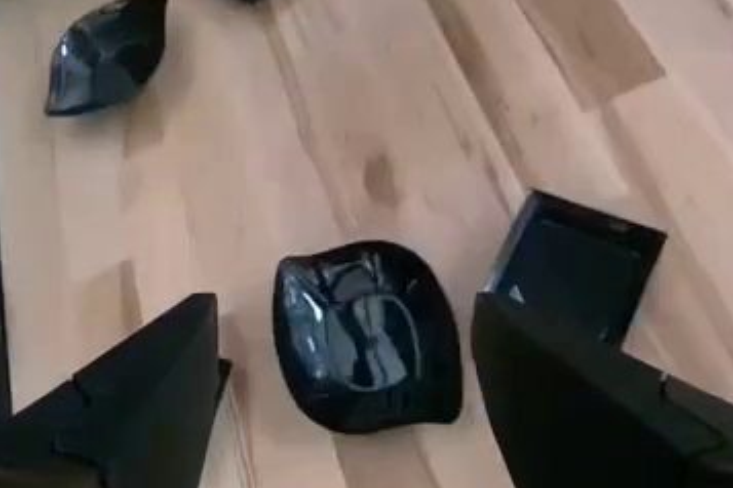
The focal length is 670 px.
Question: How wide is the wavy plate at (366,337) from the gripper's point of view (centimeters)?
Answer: 8.3 cm

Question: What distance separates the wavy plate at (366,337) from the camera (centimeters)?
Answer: 31.0 cm

